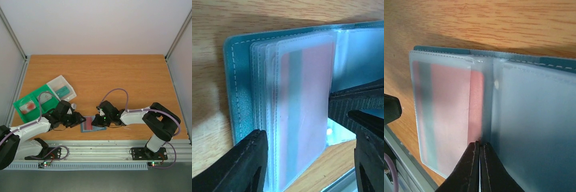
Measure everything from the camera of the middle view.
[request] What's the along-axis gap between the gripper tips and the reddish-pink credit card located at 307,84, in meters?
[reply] The reddish-pink credit card located at 307,84: 0.035 meters.
